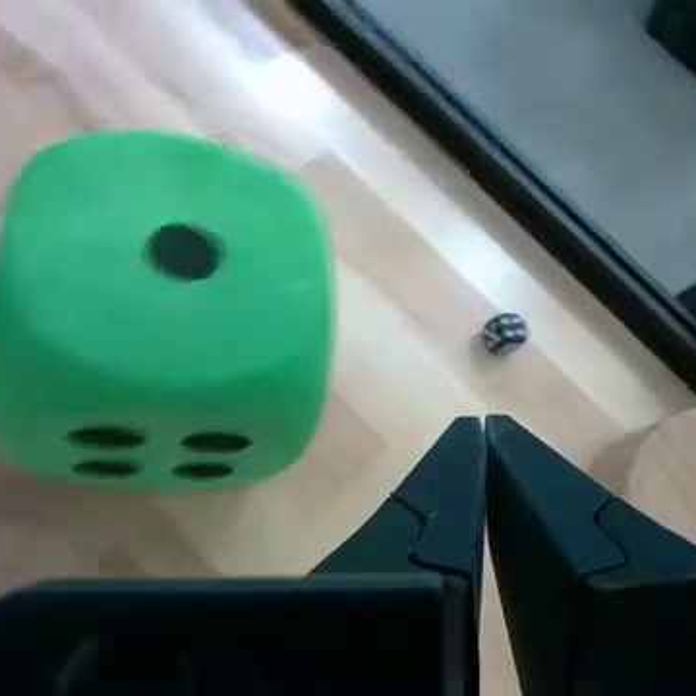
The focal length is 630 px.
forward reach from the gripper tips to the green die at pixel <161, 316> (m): 0.04
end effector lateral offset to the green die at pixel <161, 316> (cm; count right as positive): -7
